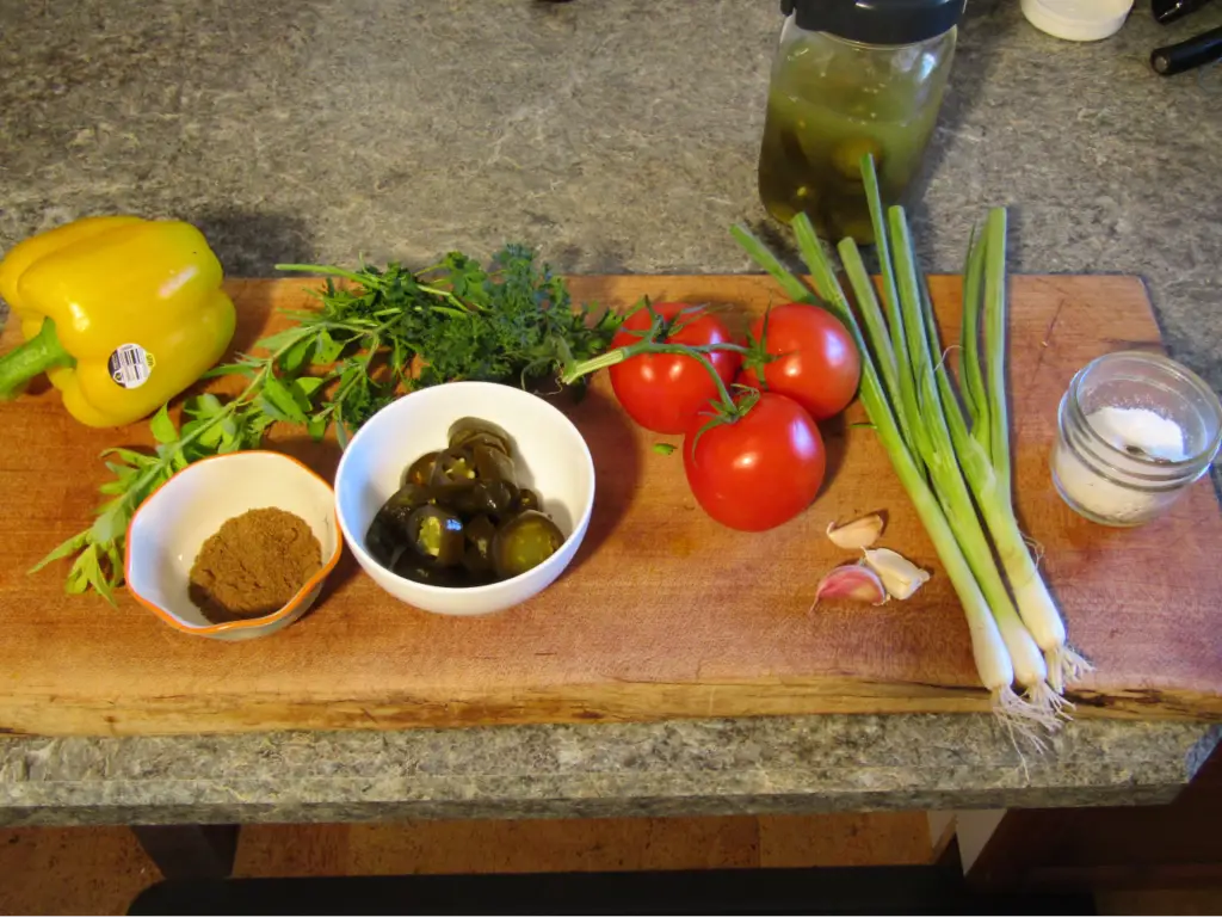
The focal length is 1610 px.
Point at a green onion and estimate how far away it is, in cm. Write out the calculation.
Position in the image: (948, 439)
Edges: (864, 160), (1050, 727)
Apparent span = sqrt((1050 - 864)**2 + (727 - 160)**2) = 597 px
Real span ~ 27.1 cm
Distance from the camera = focal length * real span / apparent span = 1610 * 27.1 / 597 = 73.1 cm
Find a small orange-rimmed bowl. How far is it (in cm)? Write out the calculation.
Position in the image: (204, 515)
Edges: (129, 583), (326, 482)
Apparent span = sqrt((326 - 129)**2 + (583 - 482)**2) = 221 px
Real span ~ 9.8 cm
Distance from the camera = focal length * real span / apparent span = 1610 * 9.8 / 221 = 71.4 cm
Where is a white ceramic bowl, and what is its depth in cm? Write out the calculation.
Position in the image: (427, 434)
Edges: (335, 485), (592, 479)
Apparent span = sqrt((592 - 335)**2 + (485 - 479)**2) = 257 px
Real span ~ 11.6 cm
Distance from the camera = focal length * real span / apparent span = 1610 * 11.6 / 257 = 72.7 cm
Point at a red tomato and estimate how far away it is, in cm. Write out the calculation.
Position in the image: (757, 465)
Edges: (692, 492), (821, 437)
Apparent span = sqrt((821 - 692)**2 + (492 - 437)**2) = 140 px
Real span ~ 6.1 cm
Distance from the camera = focal length * real span / apparent span = 1610 * 6.1 / 140 = 70.2 cm
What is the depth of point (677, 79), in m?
0.941
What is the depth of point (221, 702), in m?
0.675
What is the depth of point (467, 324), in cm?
73.0
